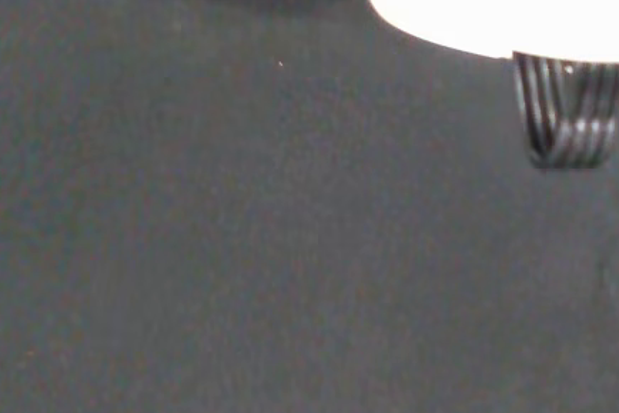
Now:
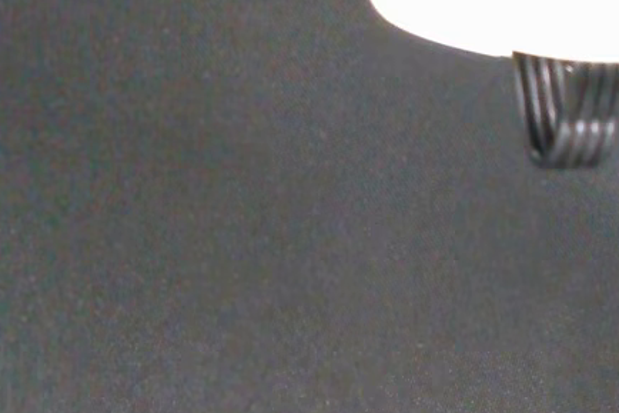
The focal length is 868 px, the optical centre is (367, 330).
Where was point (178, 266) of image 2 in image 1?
[190, 347]
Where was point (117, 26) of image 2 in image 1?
[141, 152]
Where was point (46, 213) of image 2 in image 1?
[78, 305]
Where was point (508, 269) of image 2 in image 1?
[468, 344]
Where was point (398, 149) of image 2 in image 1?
[374, 247]
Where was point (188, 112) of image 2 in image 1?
[199, 220]
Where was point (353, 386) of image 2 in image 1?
out of view
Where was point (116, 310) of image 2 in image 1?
[136, 386]
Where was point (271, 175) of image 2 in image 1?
[268, 270]
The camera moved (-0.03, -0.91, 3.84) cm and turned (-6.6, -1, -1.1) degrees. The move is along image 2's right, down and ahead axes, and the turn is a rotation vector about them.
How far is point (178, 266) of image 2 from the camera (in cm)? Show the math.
In image 1: (190, 347)
Lens distortion: small
Without the rotation = (190, 347) rotated by (6.6, 1, 1.1) degrees = (206, 244)
Shift in x = 206 - 178 = 28 px
Pixels from centre = 206 - 367 = -161 px
Depth = (focal length × move right - pixels from centre × move ahead) / shift = (868 × (-0.03) - (-161) × 3.84) / 28 = (-26.04 - (-618.24)) / 28 = 592.2 / 28 = 21.2 cm
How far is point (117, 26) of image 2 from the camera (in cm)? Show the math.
In image 1: (141, 152)
Lens distortion: small
Without the rotation = (141, 152) rotated by (6.6, 1, 1.1) degrees = (155, 42)
Shift in x = 155 - 117 = 38 px
Pixels from centre = 155 - 367 = -212 px
Depth = (focal length × move right - pixels from centre × move ahead) / shift = (868 × (-0.03) - (-212) × 3.84) / 38 = (-26.04 - (-814.08)) / 38 = 788.04 / 38 = 20.7 cm
